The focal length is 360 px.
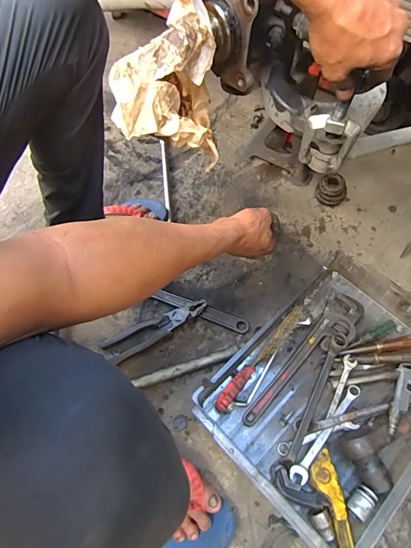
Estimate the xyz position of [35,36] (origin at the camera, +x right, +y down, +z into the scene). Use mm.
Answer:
(-208, -290, 442)

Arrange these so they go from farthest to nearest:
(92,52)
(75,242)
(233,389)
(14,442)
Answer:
(233,389)
(92,52)
(75,242)
(14,442)

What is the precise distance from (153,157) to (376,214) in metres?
0.566

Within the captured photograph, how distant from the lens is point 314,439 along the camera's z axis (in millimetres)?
608

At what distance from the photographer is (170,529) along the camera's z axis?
0.710 ft

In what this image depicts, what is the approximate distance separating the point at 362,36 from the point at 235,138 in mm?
658

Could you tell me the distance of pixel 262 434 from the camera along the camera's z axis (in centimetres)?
62.7

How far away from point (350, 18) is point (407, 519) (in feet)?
2.263

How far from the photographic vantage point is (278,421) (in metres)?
0.639

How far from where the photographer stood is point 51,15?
43.9 cm

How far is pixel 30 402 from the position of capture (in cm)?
18.3

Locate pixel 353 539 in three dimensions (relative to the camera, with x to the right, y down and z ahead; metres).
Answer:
(0.219, 0.394, 0.536)

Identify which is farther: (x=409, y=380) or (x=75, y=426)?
(x=409, y=380)

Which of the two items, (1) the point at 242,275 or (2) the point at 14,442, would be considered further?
(1) the point at 242,275

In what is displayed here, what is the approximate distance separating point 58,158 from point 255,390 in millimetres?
523

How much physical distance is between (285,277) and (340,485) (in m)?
0.392

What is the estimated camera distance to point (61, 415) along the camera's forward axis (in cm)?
18.0

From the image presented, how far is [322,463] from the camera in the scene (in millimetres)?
587

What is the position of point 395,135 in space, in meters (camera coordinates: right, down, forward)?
(0.331, -0.243, 0.628)

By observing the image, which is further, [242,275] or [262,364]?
[242,275]

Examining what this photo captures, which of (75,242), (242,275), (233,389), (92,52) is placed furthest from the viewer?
(242,275)

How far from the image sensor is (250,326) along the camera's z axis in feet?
2.358

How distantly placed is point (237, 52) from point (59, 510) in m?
0.500
